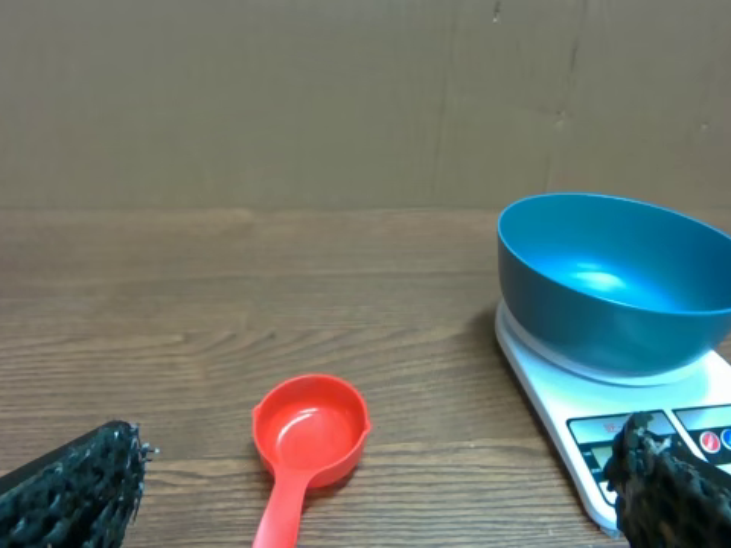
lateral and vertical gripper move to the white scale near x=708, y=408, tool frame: right by 21 cm / down by 14 cm
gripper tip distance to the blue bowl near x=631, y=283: 36 cm
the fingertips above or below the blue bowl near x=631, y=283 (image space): below
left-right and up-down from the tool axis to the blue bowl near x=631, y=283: right by 20 cm / down by 11 cm
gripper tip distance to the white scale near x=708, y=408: 30 cm
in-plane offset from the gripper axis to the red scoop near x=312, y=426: left by 4 cm / down by 14 cm
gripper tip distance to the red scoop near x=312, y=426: 22 cm
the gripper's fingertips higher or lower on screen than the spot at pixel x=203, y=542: higher
